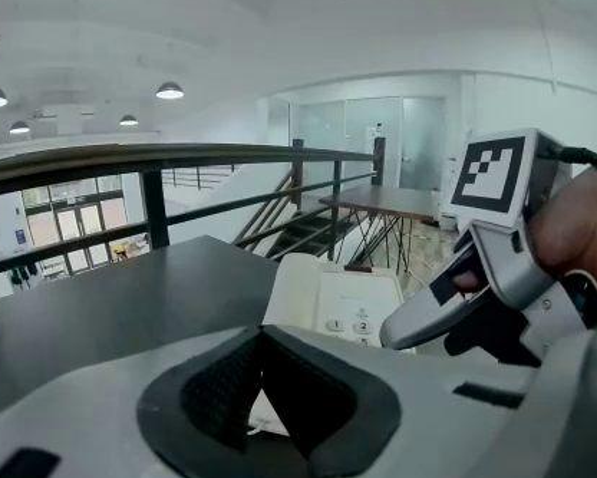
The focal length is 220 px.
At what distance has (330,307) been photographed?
25.4 cm

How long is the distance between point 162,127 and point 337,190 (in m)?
6.798

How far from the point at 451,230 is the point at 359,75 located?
277.6cm

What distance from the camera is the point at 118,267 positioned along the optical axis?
389 millimetres

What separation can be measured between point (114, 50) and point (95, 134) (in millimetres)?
2970

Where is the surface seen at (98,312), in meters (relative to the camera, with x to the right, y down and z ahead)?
(-0.322, 0.131, 0.259)

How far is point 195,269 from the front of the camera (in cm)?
43.2

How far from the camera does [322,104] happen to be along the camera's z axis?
16.317 ft

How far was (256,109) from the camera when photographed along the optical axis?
157.19 inches

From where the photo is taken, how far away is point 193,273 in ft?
1.366

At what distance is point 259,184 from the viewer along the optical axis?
3021mm

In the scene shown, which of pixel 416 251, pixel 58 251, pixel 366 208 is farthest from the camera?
pixel 416 251

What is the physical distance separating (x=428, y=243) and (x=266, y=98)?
157.14 inches

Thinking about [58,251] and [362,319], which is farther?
[58,251]

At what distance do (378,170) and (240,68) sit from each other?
11.171 ft

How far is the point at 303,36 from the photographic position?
2793 millimetres

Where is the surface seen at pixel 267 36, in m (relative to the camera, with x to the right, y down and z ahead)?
(-0.402, -3.710, 3.018)

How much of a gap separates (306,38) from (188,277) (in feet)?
13.652

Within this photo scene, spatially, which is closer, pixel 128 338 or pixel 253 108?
pixel 128 338

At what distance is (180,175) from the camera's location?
5894 millimetres

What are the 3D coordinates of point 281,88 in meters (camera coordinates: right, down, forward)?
(-0.207, -2.690, 3.369)

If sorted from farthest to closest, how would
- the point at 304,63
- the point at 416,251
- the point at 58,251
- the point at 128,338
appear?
the point at 304,63, the point at 416,251, the point at 58,251, the point at 128,338

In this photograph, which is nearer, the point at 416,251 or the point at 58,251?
the point at 58,251
